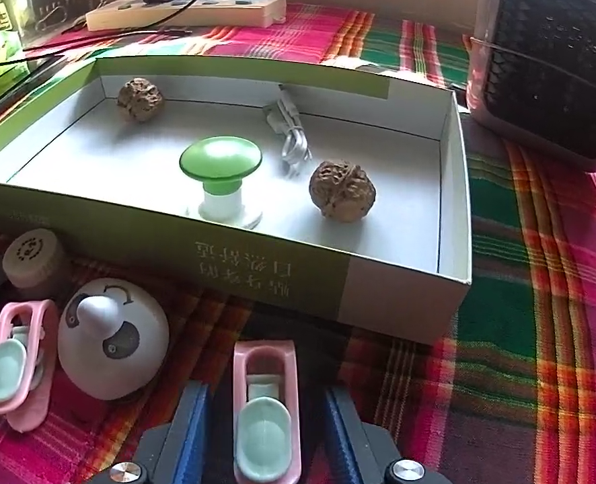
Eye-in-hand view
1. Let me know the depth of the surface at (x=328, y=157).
Close to 21.6 cm.
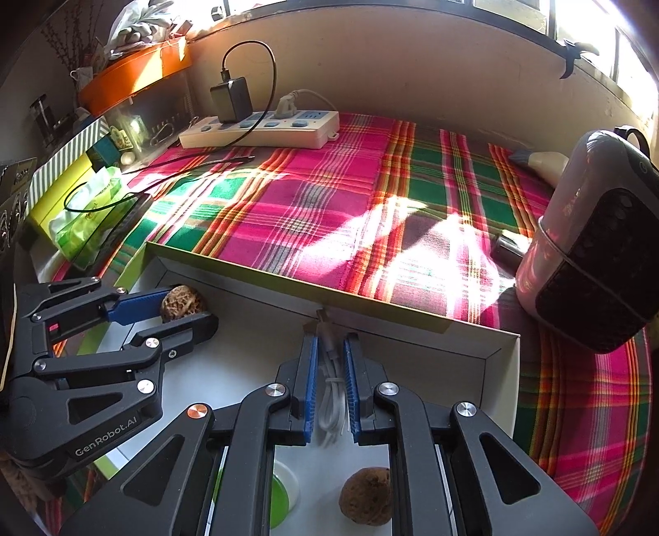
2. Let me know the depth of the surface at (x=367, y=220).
Close to 19.3 cm.
